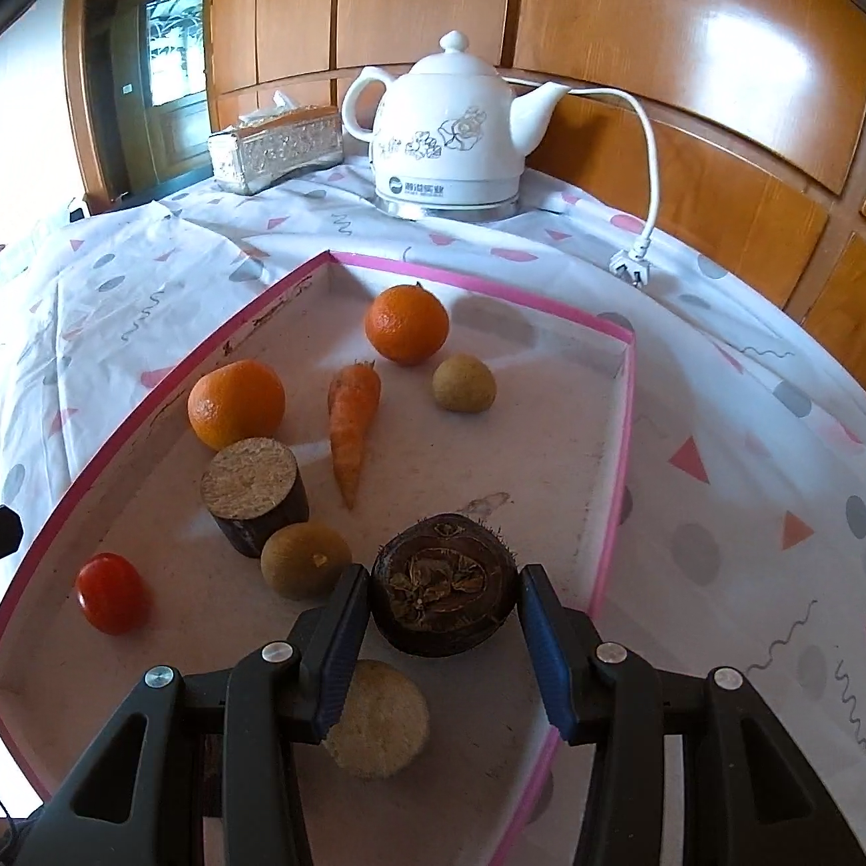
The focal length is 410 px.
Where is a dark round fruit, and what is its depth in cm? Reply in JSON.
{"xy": [445, 578], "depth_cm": 10.9}
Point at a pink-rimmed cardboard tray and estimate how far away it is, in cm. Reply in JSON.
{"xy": [538, 467], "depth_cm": 16.9}
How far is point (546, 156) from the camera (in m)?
0.351
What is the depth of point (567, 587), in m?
0.138
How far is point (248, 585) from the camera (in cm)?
13.1
